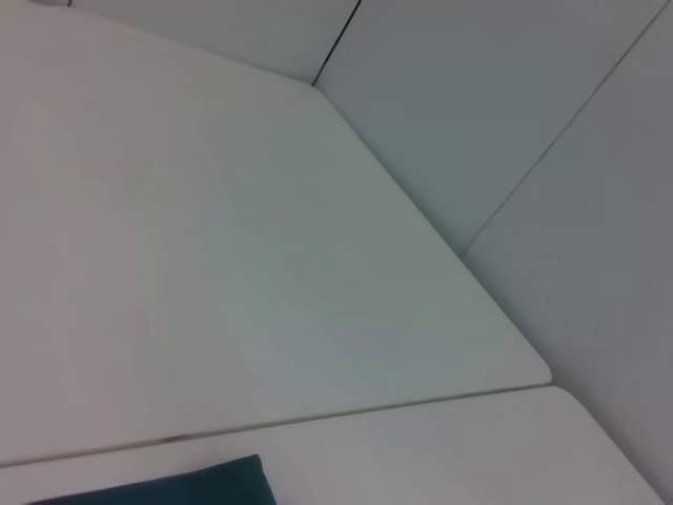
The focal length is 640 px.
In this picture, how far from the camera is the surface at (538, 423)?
61.2 centimeters

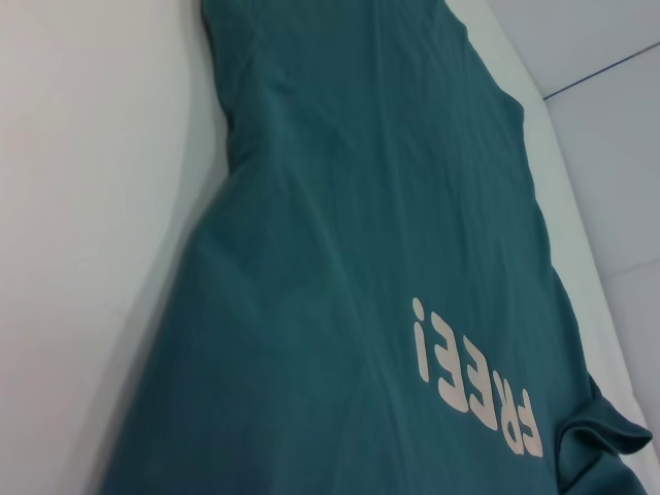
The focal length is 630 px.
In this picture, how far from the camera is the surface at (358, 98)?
38.7 centimeters

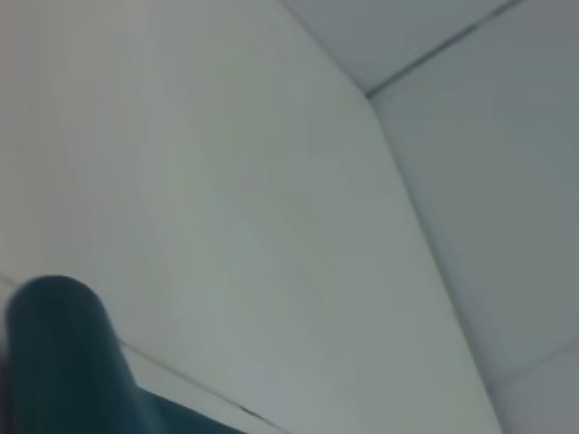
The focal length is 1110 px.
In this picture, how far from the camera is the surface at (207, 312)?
58.2 centimeters

